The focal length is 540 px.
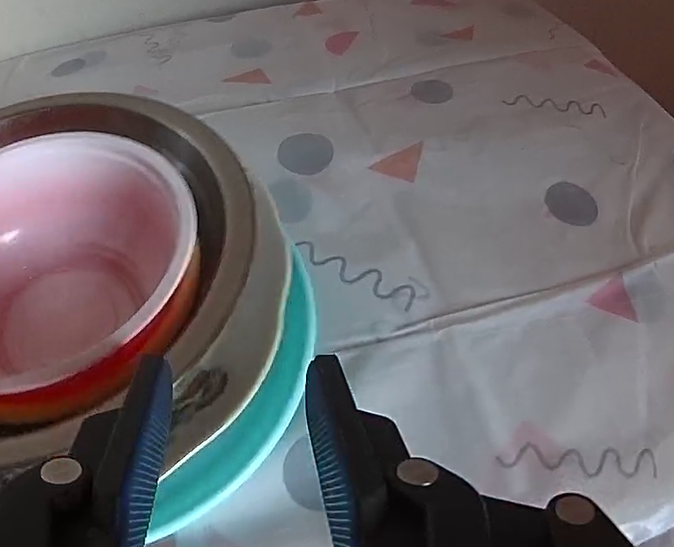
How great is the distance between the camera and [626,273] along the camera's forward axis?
0.24 metres

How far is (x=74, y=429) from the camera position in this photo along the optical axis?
4.87 inches

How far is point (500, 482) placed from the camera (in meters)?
0.18

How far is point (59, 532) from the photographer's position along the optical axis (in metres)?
0.06

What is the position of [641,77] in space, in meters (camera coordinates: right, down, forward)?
(0.484, -0.282, 0.693)

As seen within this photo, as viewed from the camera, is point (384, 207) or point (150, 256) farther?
point (384, 207)

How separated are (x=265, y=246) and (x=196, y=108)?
19.1cm

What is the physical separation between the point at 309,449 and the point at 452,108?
0.727 ft

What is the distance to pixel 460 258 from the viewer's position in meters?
0.25

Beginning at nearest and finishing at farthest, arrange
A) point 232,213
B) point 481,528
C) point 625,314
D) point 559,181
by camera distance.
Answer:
point 481,528 < point 232,213 < point 625,314 < point 559,181

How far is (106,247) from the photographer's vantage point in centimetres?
20.5

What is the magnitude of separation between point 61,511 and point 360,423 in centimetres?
5.3

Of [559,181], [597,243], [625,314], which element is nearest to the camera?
[625,314]

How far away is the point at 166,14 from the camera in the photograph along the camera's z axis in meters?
0.44

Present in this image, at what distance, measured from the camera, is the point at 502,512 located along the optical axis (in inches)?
3.07

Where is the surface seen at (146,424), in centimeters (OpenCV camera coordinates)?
(-3.4, 2.8, 9.1)

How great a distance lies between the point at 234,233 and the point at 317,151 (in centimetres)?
13.8

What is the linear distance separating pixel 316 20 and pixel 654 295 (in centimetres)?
32.6

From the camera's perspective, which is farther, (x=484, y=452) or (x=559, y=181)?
(x=559, y=181)

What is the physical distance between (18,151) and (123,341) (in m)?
0.10

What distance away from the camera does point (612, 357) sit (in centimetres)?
21.3

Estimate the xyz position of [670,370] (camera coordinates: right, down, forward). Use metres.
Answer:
(0.153, 0.046, 0.207)

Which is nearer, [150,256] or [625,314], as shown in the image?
[150,256]
